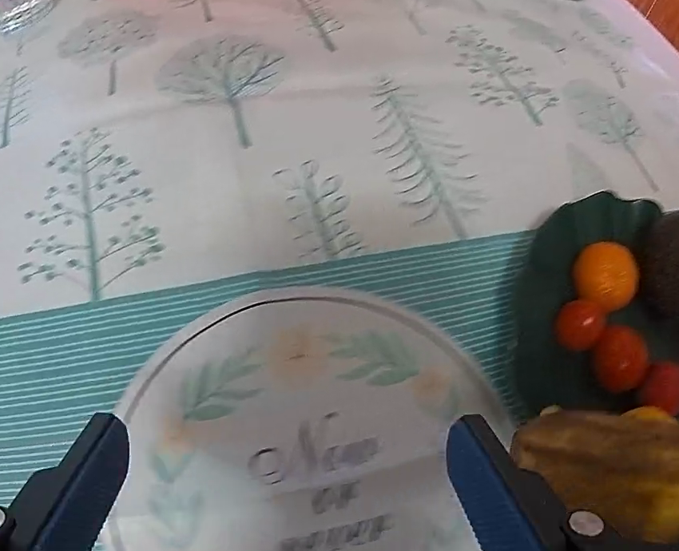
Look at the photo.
How far does the camera sit from the spot at 41,501?
=> 70 mm
How far away does the round table located at 205,136 sit from the point where this was shot?
=> 296 mm
Looking at this photo, is the spot at 523,229 farther from the camera than the spot at 266,442?
=> yes
What's the camera's distance to the spot at 410,374?
=> 242 mm
Let me know the depth of the spot at 291,87.
=> 329 mm
How far off is the spot at 40,212 from whoever took this picture?
=> 252 mm
